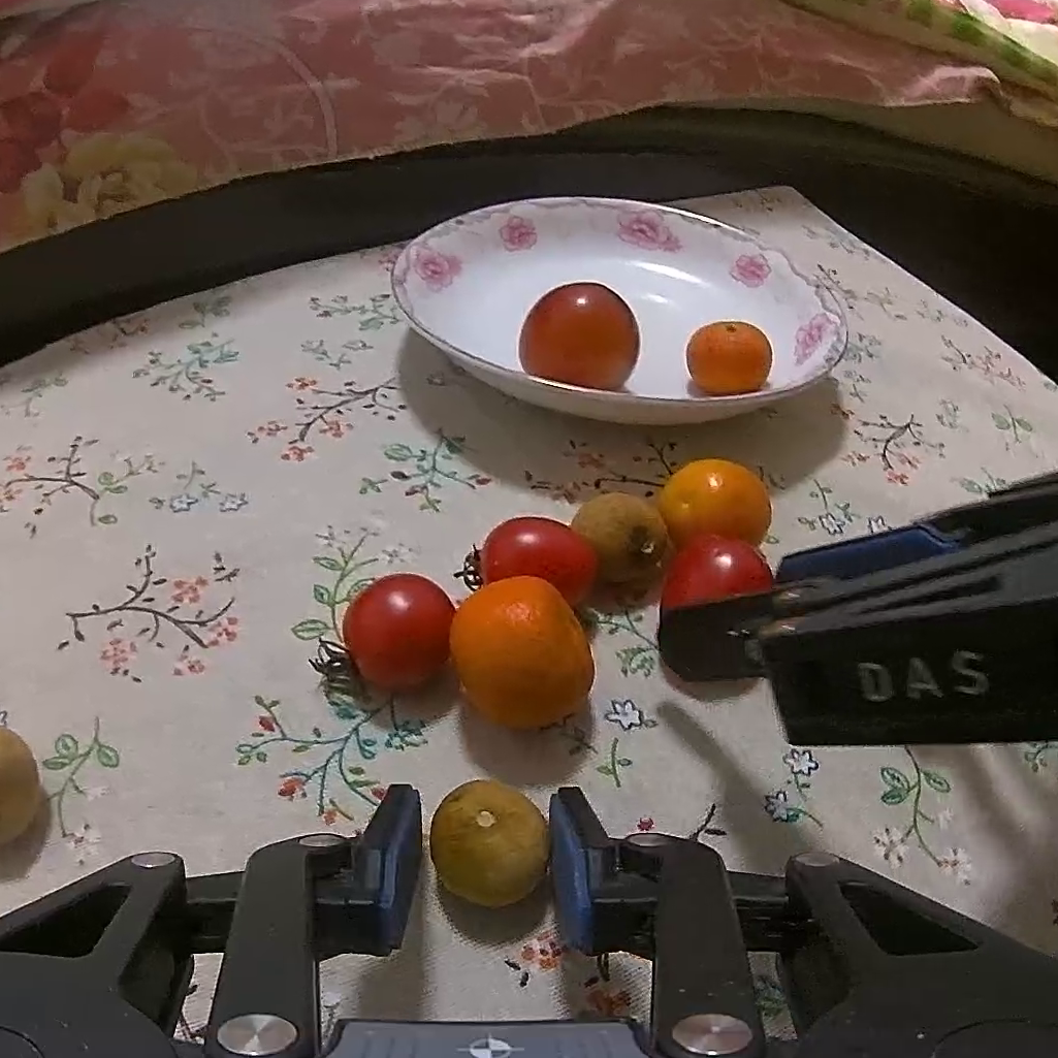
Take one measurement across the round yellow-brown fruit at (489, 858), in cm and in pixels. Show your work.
True span ≈ 2.7 cm
Edges: (489, 779), (489, 908)
Apparent span = 908 - 779 = 129 px
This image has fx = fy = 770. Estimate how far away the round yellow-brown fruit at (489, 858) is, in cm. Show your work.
Depth = focal length * true span / apparent span = 770 * 2.7 / 129 = 16.1 cm
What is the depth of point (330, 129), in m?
0.316
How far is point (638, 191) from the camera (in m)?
0.399
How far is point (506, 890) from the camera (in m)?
0.152
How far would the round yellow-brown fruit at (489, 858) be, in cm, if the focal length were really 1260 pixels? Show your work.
Depth = focal length * true span / apparent span = 1260 * 2.7 / 129 = 26.4 cm
